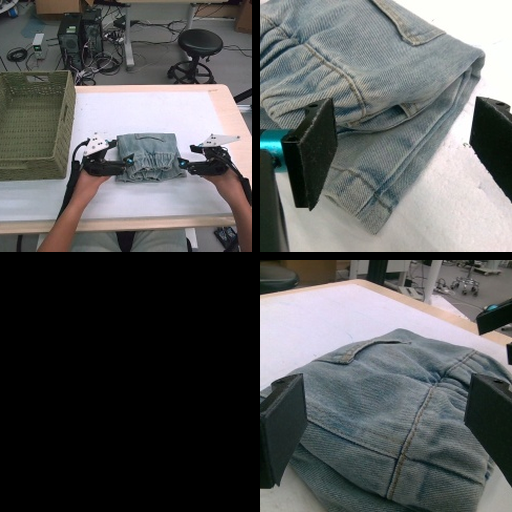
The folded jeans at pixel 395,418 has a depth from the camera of 14 centimeters.
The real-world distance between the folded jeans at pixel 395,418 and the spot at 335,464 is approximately 5 centimeters.
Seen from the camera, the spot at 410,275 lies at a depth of 300 centimeters.
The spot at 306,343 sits 29 centimeters from the camera.
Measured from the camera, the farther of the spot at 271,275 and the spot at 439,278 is the spot at 439,278.
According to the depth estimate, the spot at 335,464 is 14 centimeters from the camera.
